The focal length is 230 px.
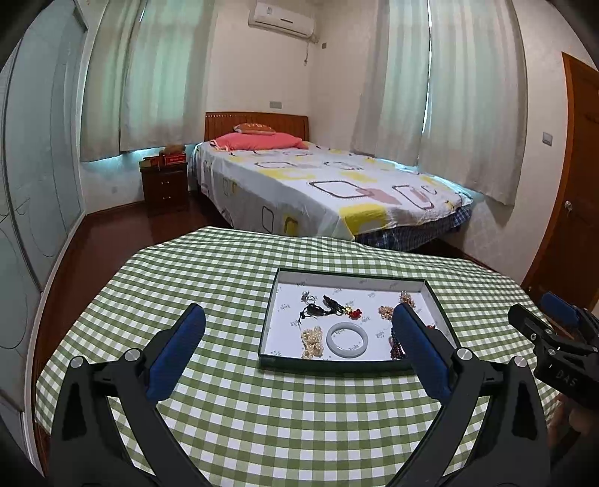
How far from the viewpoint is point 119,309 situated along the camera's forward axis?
33.6 cm

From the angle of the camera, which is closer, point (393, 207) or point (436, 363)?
point (436, 363)

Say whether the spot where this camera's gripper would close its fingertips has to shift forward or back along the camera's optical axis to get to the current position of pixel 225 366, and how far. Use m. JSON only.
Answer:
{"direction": "forward", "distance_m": 0.158}

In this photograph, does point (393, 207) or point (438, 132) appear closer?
point (393, 207)

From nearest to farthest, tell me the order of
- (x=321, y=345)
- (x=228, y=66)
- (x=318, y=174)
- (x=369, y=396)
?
(x=369, y=396)
(x=321, y=345)
(x=318, y=174)
(x=228, y=66)

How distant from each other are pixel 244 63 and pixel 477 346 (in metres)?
2.962

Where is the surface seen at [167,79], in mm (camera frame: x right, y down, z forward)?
(-1296, -1594, 1567)

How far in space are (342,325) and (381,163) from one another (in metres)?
1.866

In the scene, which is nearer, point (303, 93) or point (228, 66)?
point (228, 66)

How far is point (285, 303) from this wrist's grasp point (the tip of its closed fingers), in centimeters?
30.1

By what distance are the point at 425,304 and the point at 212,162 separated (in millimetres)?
1676

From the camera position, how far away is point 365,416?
9.11 inches

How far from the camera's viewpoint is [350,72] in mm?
2034

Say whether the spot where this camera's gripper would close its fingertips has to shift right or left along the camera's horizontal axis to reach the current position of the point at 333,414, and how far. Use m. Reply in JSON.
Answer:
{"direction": "right", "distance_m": 0.044}

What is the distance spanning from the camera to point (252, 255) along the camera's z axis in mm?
552

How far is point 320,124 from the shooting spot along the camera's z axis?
103.79 inches

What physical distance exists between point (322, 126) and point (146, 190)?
2133mm

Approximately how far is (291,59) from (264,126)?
117.4cm

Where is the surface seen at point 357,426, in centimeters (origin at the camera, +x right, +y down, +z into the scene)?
(7.4, 23.6, 21.9)

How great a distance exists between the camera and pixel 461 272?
559 mm

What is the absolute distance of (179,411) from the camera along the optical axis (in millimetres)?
208

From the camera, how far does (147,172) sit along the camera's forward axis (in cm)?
165.1

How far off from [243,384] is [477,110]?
1.987 metres

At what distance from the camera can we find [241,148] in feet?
6.329

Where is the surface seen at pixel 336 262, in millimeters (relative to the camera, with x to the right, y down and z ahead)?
(89, 49, 558)

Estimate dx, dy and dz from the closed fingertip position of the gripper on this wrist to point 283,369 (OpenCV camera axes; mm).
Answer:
(-22, 150, 165)

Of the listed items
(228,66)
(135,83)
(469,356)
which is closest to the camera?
(469,356)
